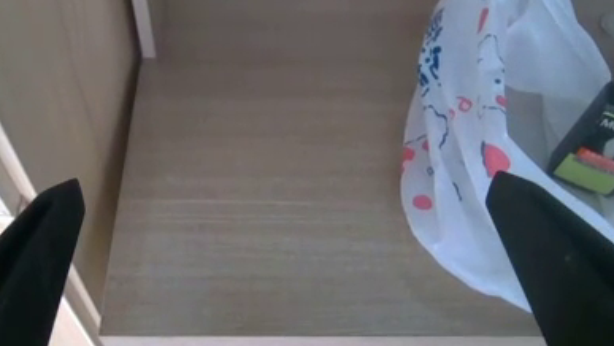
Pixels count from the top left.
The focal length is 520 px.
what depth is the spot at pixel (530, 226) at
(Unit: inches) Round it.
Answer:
Roughly 5 in
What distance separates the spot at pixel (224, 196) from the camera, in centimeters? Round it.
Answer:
Roughly 48 cm
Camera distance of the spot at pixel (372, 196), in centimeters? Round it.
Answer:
Roughly 51 cm
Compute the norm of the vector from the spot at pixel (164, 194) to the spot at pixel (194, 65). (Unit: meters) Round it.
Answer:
Roughly 0.18 m
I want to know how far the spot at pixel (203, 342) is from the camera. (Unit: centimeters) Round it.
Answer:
Roughly 41 cm
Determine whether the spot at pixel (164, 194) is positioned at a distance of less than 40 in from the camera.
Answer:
Yes
